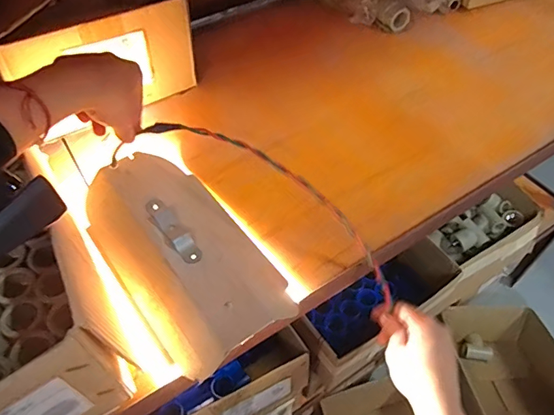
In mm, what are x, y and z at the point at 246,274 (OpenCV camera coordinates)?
(-25, 55, 373)

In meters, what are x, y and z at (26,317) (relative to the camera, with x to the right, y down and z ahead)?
(-0.196, 0.086, 0.354)

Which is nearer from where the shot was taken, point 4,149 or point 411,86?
point 4,149

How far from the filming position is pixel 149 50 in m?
0.54

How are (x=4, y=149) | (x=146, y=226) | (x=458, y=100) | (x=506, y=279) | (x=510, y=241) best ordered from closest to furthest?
(x=4, y=149) < (x=146, y=226) < (x=458, y=100) < (x=510, y=241) < (x=506, y=279)

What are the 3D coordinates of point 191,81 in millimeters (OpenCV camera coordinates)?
(-115, -169, 605)

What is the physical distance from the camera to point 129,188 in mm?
448

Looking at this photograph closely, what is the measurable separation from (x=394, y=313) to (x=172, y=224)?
0.23 m

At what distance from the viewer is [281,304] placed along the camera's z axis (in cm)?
36.8

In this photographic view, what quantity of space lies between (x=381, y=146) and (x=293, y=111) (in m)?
0.12

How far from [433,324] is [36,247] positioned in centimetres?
35.9

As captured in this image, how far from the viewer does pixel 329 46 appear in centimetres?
66.1

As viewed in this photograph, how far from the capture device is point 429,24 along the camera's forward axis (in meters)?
0.69

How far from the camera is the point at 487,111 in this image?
1.880 feet

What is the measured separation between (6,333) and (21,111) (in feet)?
0.59

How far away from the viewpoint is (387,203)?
0.48m

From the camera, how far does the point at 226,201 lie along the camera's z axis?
1.591 ft

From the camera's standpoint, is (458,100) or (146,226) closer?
(146,226)

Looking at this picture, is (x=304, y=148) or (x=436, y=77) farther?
(x=436, y=77)

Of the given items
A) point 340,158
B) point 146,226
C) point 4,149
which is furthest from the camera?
point 340,158

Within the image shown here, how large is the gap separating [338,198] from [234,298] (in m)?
0.18

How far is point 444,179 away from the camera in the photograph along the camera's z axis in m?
0.50

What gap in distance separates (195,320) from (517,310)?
3.303 ft
